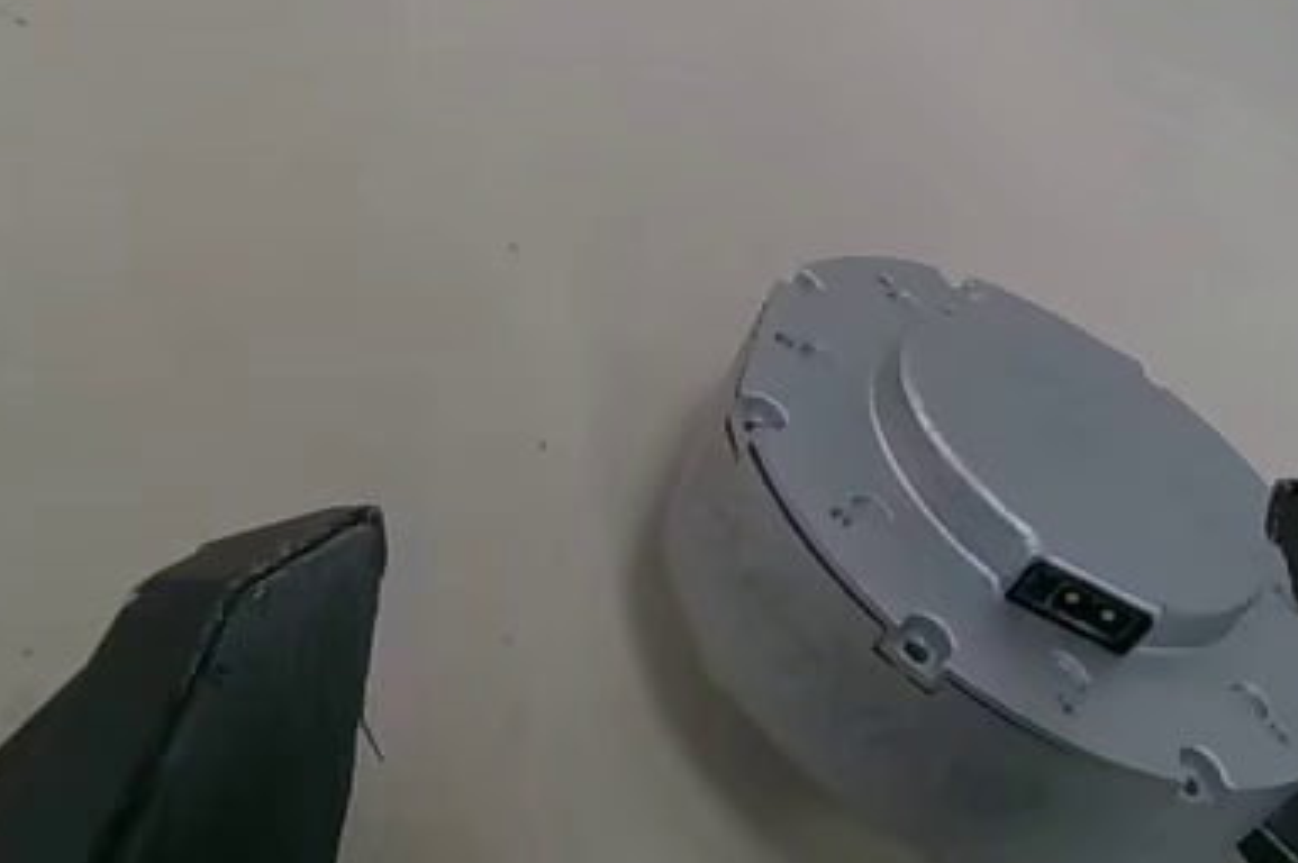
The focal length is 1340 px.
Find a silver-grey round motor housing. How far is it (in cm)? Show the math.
Pixel: (976, 571)
Endpoints: (723, 403), (1295, 785)
Size in pixels = √((1295 − 723)² + (785 − 403)²) = 688 px
True size ≈ 6.9 cm
Distance = focal length × true size ÷ size in pixels = 1340 × 6.9 ÷ 688 = 13.4 cm
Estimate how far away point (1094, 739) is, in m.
0.14
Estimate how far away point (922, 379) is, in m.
0.15
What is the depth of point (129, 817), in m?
0.06
